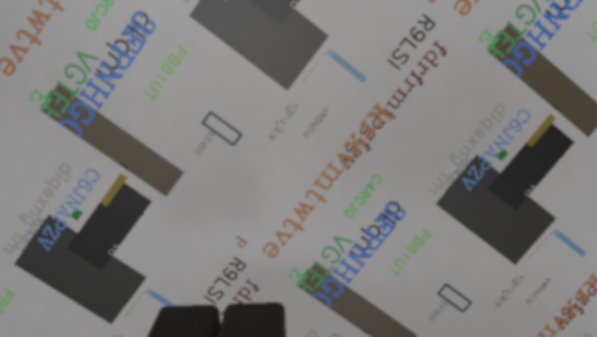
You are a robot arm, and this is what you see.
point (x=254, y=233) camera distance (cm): 14.5
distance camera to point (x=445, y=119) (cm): 14.0
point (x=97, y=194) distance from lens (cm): 14.2
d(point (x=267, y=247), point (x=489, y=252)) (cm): 5.7
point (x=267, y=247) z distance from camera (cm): 14.6
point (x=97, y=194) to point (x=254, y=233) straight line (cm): 3.8
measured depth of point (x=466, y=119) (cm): 14.1
